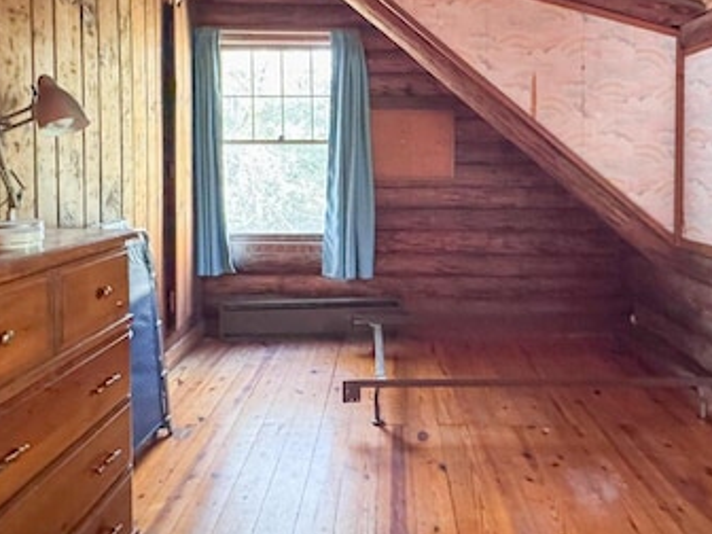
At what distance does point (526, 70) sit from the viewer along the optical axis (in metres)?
2.63

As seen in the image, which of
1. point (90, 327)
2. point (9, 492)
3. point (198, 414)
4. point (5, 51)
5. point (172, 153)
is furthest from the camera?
point (172, 153)

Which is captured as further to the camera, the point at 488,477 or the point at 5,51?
the point at 488,477

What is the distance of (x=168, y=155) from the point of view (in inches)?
136

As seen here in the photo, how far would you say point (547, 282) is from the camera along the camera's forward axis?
4003mm

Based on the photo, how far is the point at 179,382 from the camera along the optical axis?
326 cm

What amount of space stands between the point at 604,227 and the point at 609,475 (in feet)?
7.23

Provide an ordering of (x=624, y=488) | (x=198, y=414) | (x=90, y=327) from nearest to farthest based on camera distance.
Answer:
1. (x=90, y=327)
2. (x=624, y=488)
3. (x=198, y=414)

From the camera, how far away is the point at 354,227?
3856mm

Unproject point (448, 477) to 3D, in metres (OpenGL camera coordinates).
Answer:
(0.37, -0.78, -2.24)

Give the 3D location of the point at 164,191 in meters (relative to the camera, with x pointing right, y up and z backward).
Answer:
(-1.22, 0.52, -3.47)

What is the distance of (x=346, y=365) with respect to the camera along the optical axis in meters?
3.46

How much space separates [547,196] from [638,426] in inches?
71.0

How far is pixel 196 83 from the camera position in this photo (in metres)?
3.67

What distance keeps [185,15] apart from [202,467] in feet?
9.04

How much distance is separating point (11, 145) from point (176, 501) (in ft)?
4.57

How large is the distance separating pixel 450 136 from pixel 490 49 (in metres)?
1.20

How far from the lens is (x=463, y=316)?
4.08m

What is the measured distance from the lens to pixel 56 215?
2157 millimetres

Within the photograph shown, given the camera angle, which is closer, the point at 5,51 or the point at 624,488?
the point at 5,51

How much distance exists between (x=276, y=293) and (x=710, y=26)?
3.17 metres

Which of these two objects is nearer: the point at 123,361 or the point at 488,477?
the point at 123,361

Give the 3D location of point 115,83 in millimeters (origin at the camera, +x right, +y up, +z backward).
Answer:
(-1169, 919, -2569)
